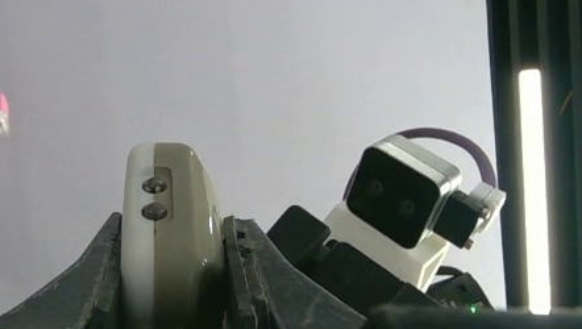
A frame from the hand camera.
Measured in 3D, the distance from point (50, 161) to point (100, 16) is 208 mm.
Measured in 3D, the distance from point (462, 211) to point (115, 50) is 599 mm.
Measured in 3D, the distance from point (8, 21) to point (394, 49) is 560 mm.
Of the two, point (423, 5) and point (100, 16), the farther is point (423, 5).
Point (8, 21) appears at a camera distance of 696 mm.
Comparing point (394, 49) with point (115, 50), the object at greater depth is point (394, 49).
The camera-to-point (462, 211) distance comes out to 273 mm.
